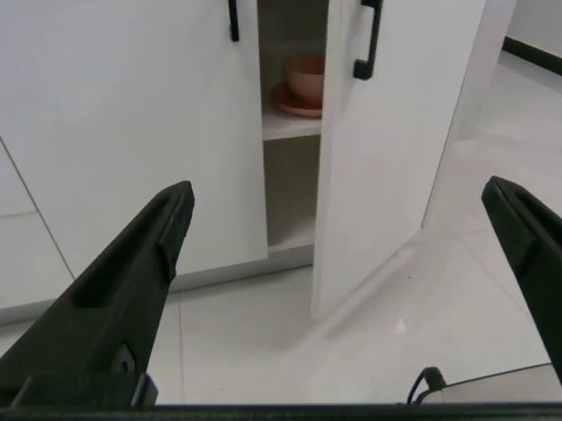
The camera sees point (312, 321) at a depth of 825 mm.
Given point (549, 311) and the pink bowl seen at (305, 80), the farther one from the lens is the pink bowl seen at (305, 80).
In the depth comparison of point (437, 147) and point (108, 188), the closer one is point (108, 188).
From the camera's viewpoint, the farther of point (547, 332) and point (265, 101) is point (265, 101).
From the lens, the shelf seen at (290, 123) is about 709 mm away.
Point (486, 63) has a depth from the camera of 1305 mm.
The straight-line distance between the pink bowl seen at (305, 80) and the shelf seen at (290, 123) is 86 mm.
